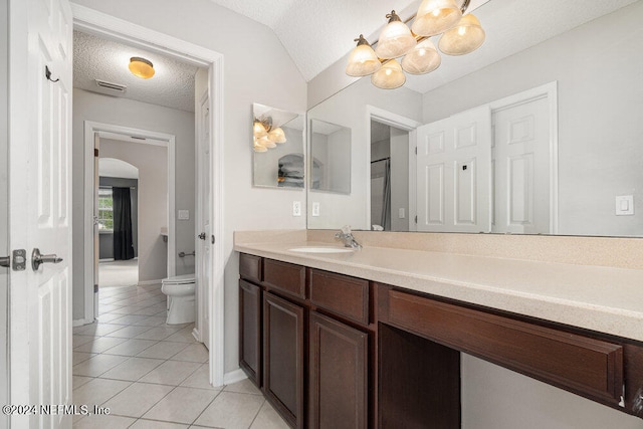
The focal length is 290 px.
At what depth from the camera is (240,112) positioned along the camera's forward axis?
1942 millimetres

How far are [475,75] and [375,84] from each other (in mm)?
589

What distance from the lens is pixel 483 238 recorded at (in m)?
1.24

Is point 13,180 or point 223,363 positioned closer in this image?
point 13,180

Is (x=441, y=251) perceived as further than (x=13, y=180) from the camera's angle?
Yes

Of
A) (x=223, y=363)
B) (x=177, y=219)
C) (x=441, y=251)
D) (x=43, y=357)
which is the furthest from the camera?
(x=177, y=219)

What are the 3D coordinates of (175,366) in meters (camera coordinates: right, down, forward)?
(-1.04, 1.08, 2.07)

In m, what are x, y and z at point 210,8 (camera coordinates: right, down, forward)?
(-0.70, -1.31, 1.84)

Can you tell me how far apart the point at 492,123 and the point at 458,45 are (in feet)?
1.31

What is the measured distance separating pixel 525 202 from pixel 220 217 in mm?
1615

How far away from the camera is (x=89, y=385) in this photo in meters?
1.81

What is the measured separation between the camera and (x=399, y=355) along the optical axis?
96cm

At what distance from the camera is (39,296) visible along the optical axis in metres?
0.95

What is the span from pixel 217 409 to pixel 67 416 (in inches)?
25.9

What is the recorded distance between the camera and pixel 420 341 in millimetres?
1018

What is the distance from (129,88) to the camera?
3.04 meters

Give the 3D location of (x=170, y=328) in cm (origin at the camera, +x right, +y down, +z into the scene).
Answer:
(-146, 110, 280)

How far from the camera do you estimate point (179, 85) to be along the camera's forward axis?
3.03m

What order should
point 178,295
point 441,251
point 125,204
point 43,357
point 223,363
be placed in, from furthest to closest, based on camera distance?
point 125,204 → point 178,295 → point 223,363 → point 441,251 → point 43,357

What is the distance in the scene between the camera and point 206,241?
242 cm

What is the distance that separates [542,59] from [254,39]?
1.71 metres

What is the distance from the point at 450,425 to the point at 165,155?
5.54 meters

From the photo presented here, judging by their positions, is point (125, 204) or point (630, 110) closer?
point (630, 110)
